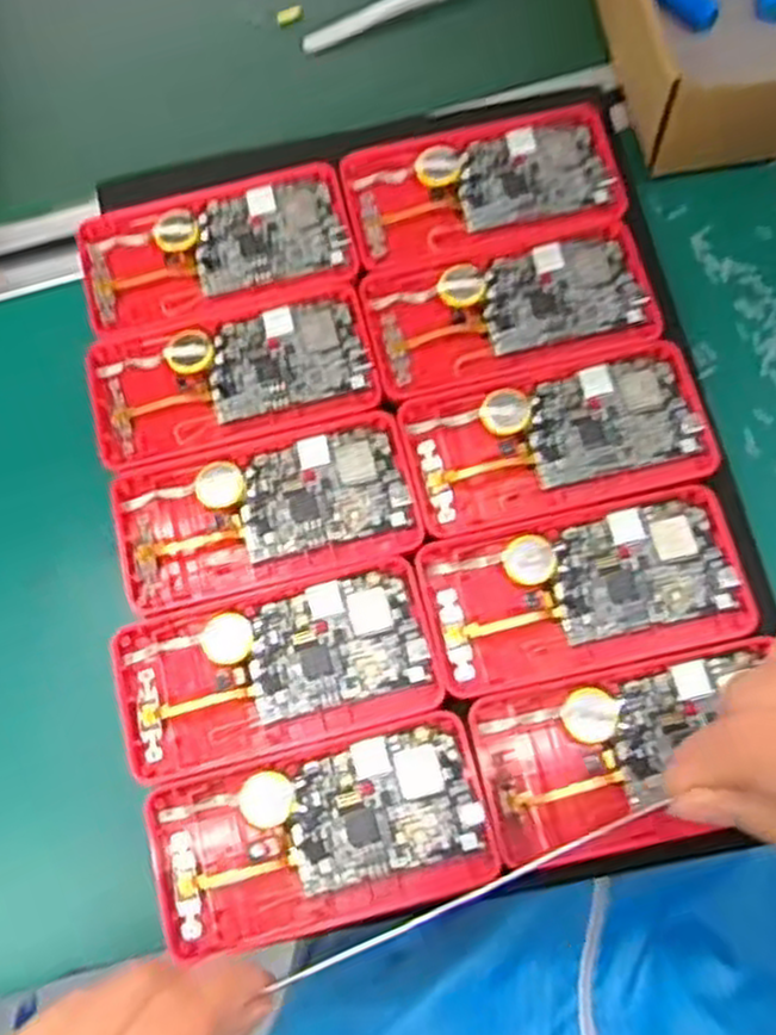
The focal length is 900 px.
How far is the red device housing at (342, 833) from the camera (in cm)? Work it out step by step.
Endpoints: (154, 885), (483, 792)
True span ≈ 12.4 cm
Span in the image = √((483 − 154)² + (885 − 792)²) = 342 px
Depth = focal length × true span / span in the image = 900 × 12.4 / 342 = 32.6 cm
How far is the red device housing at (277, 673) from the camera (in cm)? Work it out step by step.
Endpoints: (120, 713), (431, 635)
True span ≈ 12.4 cm
Span in the image = √((431 − 120)² + (713 − 635)²) = 321 px
Depth = focal length × true span / span in the image = 900 × 12.4 / 321 = 34.8 cm
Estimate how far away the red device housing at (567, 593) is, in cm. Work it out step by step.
Endpoints: (433, 626), (741, 557)
True span ≈ 12.3 cm
Span in the image = √((741 − 433)² + (626 − 557)²) = 316 px
Depth = focal length × true span / span in the image = 900 × 12.3 / 316 = 35.0 cm
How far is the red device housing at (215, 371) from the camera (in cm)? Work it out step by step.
Endpoints: (91, 411), (374, 347)
True span ≈ 12.5 cm
Span in the image = √((374 − 91)² + (411 − 347)²) = 290 px
Depth = focal length × true span / span in the image = 900 × 12.5 / 290 = 38.8 cm
